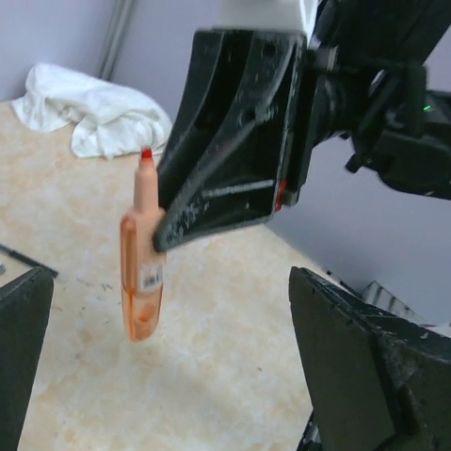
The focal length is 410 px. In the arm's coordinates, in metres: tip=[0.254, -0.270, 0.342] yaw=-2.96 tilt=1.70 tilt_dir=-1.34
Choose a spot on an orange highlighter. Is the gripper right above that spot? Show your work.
Orange highlighter: pixel (141, 259)
Going straight down, the gripper lands: below the picture
Offset right in the picture ~ -0.001 m
Offset up in the picture ~ 0.043 m
Picture right, in the arm's axes = (cos(yaw), sin(yaw)) = (cos(-2.96), sin(-2.96)) = (-0.984, -0.181)
Picture up, in the arm's axes = (-sin(yaw), cos(yaw)) = (0.181, -0.984)
Move = offset right * picture right + offset up * picture up = -0.001 * (-0.984, -0.181) + 0.043 * (0.181, -0.984) = (0.009, -0.042) m
Goal = tip + move = (0.254, -0.270) + (0.009, -0.042) = (0.263, -0.312) m
Length of the move = sqrt(0.009**2 + (-0.042)**2) = 0.043 m
Lined up (within 0.02 m)? 0.043 >= 0.02, so no
